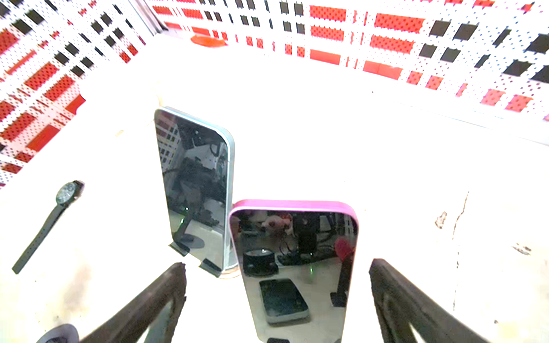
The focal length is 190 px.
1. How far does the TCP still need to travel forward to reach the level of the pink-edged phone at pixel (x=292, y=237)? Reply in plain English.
The approach-axis offset between the TCP and the pink-edged phone at pixel (x=292, y=237) is 0.017 m.
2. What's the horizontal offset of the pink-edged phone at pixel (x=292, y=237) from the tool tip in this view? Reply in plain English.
The sideways correction needed to align the end effector with the pink-edged phone at pixel (x=292, y=237) is 0.008 m to the right.
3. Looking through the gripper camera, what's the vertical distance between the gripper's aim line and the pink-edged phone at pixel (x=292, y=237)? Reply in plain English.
The up/down move of the end effector in its own frame that lines it up with the pink-edged phone at pixel (x=292, y=237) is 0.008 m up.
